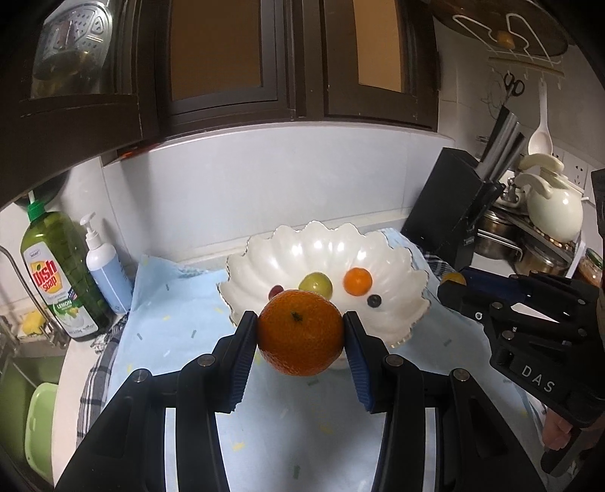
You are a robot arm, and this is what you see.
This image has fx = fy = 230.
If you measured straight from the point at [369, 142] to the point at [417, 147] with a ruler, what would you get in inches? 5.5 inches
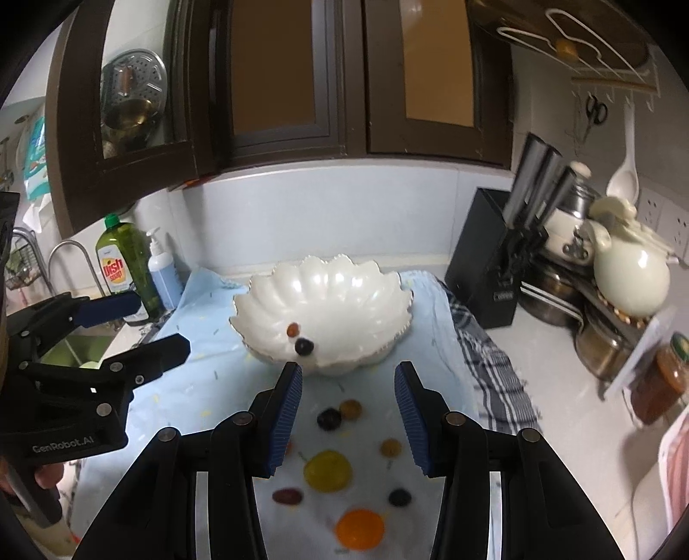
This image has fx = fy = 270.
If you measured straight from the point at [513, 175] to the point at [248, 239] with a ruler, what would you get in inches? 23.3 inches
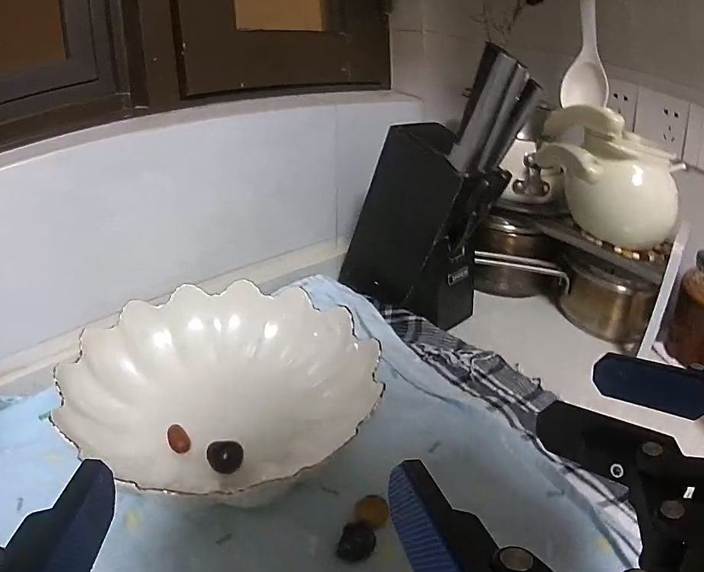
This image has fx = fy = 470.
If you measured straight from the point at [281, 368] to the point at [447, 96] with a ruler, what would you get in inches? 19.6 inches
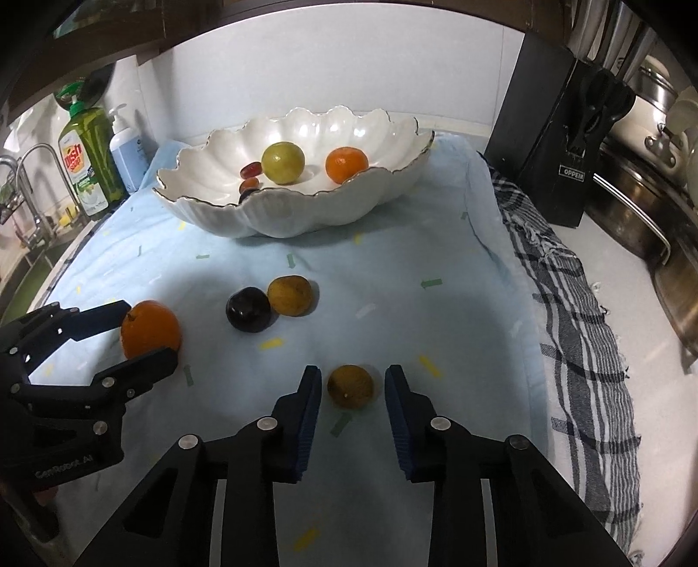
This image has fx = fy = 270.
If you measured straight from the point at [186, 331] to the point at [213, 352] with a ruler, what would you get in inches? 1.2 inches
